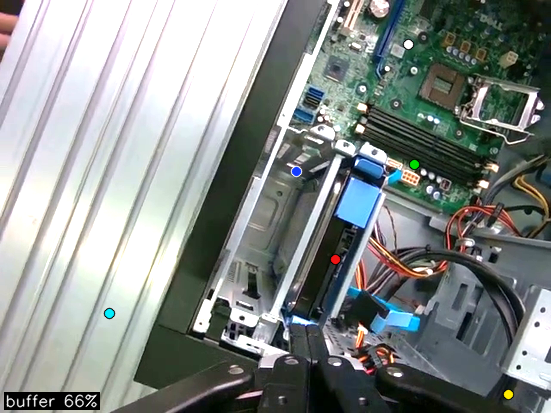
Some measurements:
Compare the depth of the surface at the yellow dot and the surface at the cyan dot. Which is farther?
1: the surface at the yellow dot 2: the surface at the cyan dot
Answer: 2
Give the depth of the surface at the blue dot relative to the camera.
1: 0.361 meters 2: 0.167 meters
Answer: 1
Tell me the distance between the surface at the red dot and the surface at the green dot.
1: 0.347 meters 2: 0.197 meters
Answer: 2
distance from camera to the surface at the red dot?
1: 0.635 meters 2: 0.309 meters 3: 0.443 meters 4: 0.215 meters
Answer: 4
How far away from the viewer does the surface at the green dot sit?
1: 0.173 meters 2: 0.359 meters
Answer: 2
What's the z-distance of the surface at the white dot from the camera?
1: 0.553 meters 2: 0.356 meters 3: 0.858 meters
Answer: 2
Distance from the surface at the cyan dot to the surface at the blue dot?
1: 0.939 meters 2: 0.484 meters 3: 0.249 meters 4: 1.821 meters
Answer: 3
